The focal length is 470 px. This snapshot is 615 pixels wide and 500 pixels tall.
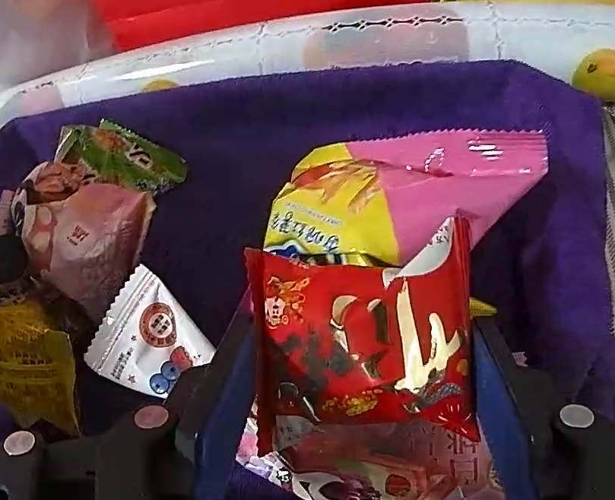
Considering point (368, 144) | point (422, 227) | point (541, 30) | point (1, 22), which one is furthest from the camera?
point (1, 22)

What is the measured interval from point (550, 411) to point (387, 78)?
17.8 cm

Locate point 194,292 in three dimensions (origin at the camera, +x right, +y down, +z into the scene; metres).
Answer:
(-0.051, 0.019, 0.207)

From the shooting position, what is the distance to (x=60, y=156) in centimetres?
19.5

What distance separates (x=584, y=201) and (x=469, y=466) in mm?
111

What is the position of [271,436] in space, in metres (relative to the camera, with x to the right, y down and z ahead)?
(-0.010, 0.048, 0.114)

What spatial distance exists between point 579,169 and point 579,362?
91mm

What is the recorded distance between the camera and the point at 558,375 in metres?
0.123

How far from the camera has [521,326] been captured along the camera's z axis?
152mm

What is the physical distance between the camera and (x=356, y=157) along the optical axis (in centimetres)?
15.9

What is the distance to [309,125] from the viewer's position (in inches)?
9.17

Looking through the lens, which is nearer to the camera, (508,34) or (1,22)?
(508,34)

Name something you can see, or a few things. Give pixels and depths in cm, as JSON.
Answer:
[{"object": "red foil packet", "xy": [363, 349], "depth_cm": 10.8}, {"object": "small white sachet", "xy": [150, 337], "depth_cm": 15.0}, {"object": "pink printed wrapper", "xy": [363, 485], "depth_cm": 11.4}, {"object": "smooth fruit-printed roll", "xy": [447, 45], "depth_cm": 20.5}]

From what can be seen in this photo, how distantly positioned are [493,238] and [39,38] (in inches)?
13.20

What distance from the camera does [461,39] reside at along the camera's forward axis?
203 mm

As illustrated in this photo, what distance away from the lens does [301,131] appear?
235mm

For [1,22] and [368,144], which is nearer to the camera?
[368,144]

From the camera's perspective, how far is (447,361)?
10.4 centimetres
